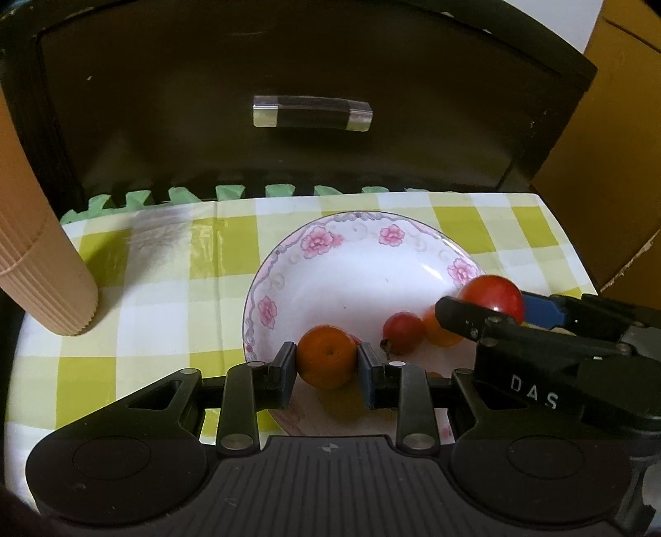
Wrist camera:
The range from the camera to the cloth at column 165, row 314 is 19.3 centimetres.
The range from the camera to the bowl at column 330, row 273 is 21.9 centimetres.
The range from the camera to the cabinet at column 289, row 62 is 17.8 centimetres.
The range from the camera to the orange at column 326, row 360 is 13.8 centimetres.
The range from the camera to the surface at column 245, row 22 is 14.5 centimetres.
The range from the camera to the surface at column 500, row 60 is 17.8 centimetres.
